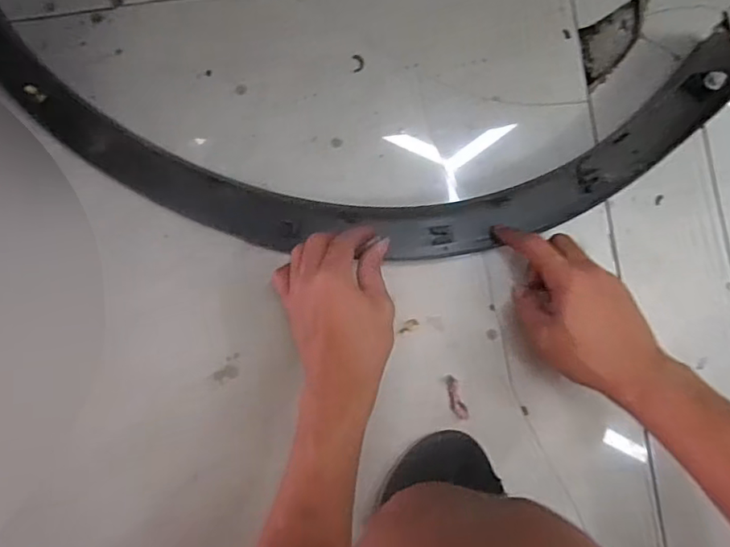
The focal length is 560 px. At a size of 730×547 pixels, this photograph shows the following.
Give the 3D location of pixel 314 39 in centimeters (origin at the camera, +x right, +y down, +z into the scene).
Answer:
(-5.0, -22.9, 52.1)

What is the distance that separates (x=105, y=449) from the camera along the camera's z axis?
1.735 ft

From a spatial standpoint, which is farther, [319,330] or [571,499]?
[571,499]

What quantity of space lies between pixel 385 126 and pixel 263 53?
5.50 inches

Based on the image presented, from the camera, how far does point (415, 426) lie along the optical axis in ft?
1.710

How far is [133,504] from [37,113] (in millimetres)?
380

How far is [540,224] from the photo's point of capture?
20.66 inches

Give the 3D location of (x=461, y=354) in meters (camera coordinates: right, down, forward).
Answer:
(0.087, 0.071, 0.530)

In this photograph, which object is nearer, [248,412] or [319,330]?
[319,330]

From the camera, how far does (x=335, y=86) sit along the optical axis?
1.717 feet

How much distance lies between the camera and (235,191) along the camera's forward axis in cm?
51.4

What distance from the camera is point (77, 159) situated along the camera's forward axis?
1.685 ft

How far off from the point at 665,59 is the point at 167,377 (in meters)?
0.550

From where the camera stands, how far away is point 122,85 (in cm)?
51.2

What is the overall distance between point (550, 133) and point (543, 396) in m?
0.241

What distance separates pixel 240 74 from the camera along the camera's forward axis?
1.705ft

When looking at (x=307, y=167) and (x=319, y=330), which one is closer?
(x=319, y=330)

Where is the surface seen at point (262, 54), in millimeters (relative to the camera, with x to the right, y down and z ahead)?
(-100, -214, 520)

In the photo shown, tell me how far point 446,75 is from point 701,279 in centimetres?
29.9

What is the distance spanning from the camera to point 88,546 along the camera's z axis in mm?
535

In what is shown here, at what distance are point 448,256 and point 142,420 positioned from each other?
1.056ft
